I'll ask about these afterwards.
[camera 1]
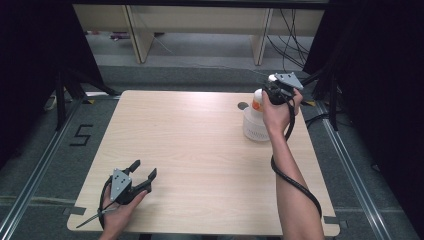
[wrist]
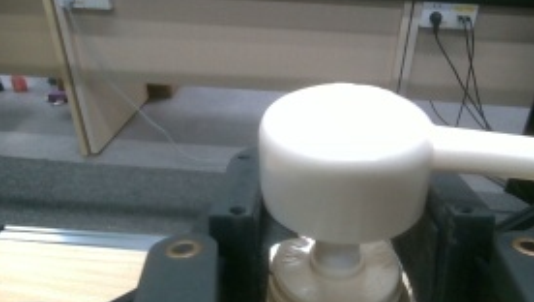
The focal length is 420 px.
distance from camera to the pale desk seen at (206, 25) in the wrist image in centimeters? 142
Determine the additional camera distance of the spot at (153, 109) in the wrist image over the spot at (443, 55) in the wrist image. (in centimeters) 75
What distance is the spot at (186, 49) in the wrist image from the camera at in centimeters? 147
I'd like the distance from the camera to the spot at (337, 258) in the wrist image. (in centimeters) 7
